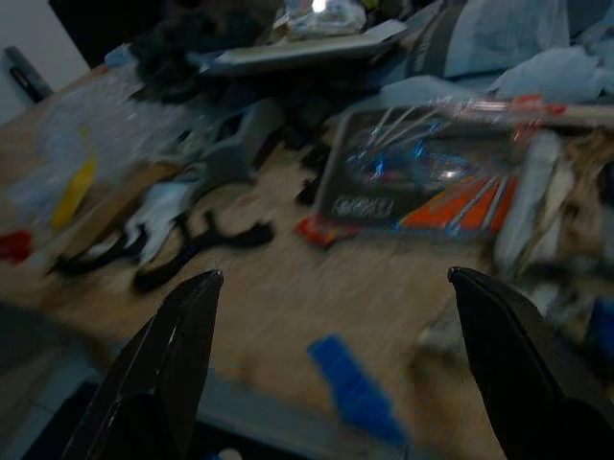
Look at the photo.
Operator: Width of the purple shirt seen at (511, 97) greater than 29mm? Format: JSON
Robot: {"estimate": null}
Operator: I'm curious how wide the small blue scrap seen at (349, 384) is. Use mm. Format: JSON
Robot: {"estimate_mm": 19}
